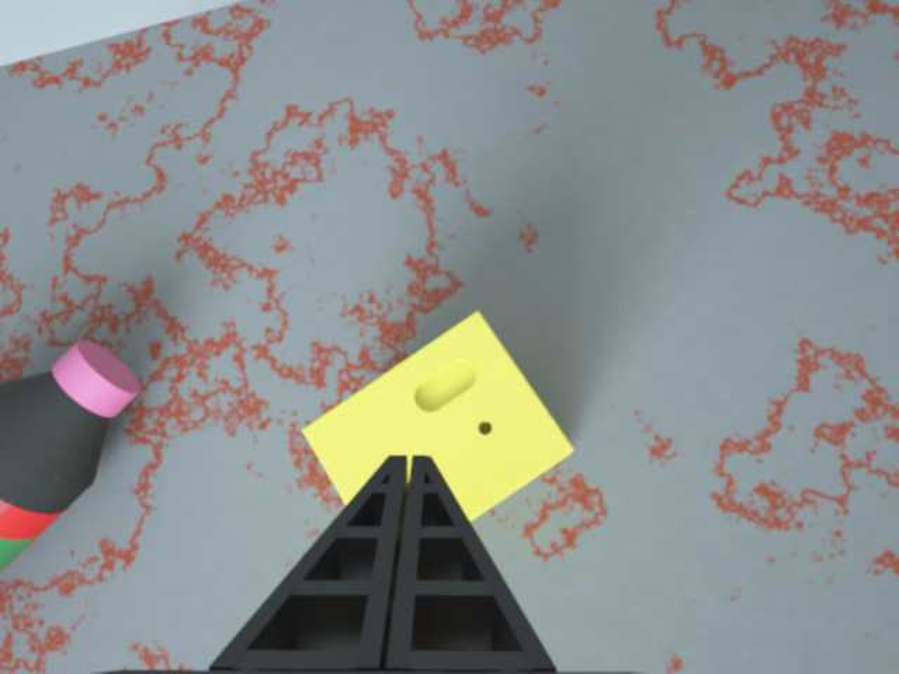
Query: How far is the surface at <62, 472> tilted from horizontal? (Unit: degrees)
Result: 72
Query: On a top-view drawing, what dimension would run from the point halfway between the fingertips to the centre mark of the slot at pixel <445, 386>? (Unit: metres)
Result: 0.029
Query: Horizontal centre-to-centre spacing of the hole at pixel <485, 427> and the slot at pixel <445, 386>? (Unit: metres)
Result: 0.018
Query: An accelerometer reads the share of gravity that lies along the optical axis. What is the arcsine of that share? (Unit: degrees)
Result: 76
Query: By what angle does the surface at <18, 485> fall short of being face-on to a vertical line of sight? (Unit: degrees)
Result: 47
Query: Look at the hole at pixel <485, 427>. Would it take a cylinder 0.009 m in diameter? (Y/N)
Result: N
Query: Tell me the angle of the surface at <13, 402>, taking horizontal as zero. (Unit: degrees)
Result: 33
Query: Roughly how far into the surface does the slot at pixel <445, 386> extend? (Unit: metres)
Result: 0.003
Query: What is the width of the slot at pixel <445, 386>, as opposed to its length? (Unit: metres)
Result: 0.010
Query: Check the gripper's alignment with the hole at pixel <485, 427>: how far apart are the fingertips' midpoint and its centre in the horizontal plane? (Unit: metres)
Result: 0.020
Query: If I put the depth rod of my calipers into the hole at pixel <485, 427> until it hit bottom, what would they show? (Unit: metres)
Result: 0.008
